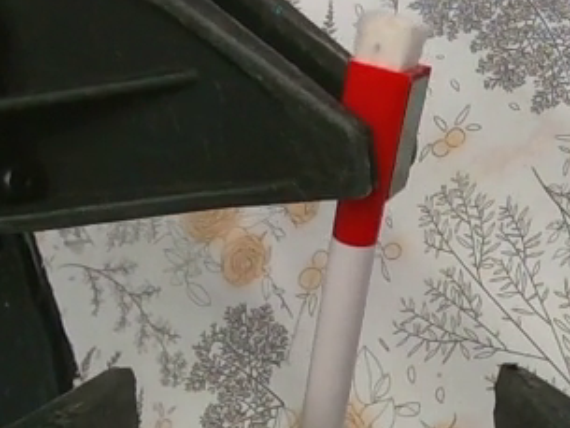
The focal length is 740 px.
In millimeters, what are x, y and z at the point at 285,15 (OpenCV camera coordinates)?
(0, -38, 145)

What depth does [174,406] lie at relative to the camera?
1.162ft

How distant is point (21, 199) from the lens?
0.15 m

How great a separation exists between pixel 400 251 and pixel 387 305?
0.082 feet

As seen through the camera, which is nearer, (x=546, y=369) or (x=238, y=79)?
(x=238, y=79)

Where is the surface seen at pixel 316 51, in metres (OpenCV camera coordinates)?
(0.006, -0.030, 0.142)

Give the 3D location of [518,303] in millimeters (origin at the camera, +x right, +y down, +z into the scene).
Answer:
(92, 35, 282)

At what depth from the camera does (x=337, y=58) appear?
142mm

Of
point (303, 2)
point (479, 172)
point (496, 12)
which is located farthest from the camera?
point (303, 2)

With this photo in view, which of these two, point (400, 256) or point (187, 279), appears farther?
point (187, 279)

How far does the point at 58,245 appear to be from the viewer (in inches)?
17.81

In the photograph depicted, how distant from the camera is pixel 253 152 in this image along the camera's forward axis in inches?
5.18

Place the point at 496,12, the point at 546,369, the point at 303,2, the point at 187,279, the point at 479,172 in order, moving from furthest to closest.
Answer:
the point at 303,2 > the point at 187,279 > the point at 496,12 > the point at 479,172 > the point at 546,369

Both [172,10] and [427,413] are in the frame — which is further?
[427,413]

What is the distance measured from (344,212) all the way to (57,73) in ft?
0.20

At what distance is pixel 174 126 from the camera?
0.450 ft

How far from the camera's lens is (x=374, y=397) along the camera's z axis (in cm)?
29.8

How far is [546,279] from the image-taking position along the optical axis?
0.28 m

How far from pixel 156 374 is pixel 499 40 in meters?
0.23

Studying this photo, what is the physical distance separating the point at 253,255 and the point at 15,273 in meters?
0.19

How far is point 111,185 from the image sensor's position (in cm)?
14.7

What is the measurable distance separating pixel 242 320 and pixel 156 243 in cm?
8.1

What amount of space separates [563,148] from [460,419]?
11.8cm
